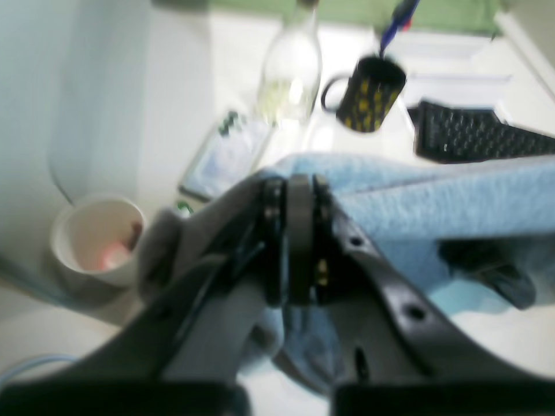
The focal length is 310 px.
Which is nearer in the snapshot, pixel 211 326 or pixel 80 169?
pixel 211 326

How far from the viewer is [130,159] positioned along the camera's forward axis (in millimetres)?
455

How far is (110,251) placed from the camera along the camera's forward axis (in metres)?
0.35

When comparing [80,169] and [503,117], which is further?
[503,117]

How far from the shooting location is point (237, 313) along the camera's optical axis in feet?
0.28

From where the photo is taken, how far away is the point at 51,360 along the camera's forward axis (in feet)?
1.09

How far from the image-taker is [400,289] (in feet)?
0.22

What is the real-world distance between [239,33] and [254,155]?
29.8 centimetres

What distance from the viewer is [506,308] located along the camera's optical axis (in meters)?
0.38

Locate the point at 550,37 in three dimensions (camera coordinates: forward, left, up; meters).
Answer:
(0.728, -0.671, 0.420)

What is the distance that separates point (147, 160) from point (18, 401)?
0.45 meters

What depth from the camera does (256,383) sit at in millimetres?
330

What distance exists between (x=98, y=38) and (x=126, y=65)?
0.07m

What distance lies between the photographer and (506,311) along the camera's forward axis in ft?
1.25

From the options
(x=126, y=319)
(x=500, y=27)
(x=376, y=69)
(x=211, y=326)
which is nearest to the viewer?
(x=211, y=326)

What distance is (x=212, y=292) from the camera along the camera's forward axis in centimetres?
7.1

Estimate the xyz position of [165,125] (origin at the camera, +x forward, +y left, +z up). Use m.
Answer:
(0.490, 0.170, 0.125)

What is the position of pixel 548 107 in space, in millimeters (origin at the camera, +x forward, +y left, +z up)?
(623, -567, 210)

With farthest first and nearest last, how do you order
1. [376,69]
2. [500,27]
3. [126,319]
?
[500,27] > [376,69] > [126,319]

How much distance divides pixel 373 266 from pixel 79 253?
1.074ft

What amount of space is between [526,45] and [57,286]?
3.399ft

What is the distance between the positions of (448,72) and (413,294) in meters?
0.74

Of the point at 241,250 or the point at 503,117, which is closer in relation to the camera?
the point at 241,250
